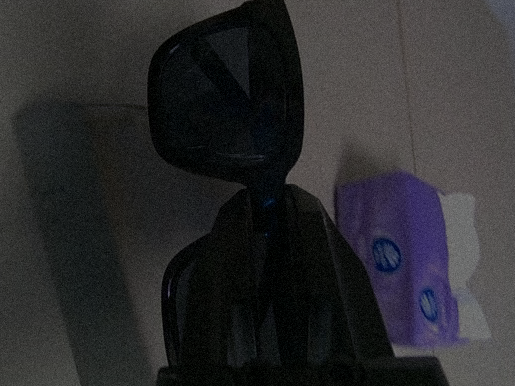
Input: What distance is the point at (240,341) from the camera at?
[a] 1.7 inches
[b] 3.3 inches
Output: b
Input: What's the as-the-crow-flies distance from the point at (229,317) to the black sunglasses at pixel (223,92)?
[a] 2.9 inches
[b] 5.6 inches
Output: a
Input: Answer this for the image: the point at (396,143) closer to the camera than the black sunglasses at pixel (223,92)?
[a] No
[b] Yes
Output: a
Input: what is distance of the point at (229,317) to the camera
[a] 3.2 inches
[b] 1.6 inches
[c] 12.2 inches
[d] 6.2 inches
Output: a
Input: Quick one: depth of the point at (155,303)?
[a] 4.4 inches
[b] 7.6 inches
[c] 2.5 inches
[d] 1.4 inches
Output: b
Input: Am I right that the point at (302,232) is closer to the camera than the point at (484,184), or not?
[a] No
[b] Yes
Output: b
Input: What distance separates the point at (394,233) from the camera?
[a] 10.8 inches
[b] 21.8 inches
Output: a
